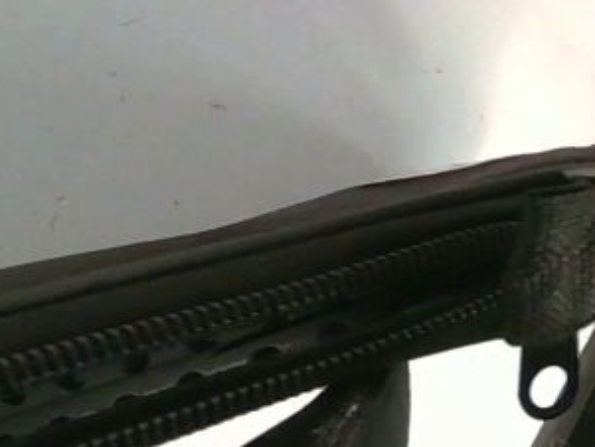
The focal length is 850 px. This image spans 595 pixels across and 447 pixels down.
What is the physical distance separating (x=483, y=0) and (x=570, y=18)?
2.06 inches

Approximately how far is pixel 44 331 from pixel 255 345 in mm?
27

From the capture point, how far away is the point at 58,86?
0.314m

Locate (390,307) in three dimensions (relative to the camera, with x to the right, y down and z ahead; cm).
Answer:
(1.4, 1.3, 12.8)

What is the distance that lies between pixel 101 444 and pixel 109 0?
231mm

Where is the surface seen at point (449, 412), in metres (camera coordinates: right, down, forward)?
(0.068, 0.085, 0.375)

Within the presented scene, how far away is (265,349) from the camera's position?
126 mm

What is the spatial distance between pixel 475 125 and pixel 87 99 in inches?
6.36

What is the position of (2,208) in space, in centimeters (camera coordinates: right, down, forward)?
(-9.2, -0.4, 30.8)

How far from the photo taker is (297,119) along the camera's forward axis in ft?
1.140

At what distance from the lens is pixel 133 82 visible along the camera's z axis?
324 mm

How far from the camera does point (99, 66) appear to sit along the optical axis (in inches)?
12.57

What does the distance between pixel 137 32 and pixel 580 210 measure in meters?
0.237

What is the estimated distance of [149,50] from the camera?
0.326m

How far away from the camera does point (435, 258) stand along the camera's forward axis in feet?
0.420

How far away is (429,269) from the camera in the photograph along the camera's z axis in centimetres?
12.8

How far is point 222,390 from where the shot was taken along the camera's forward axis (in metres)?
0.123

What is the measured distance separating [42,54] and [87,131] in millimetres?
28
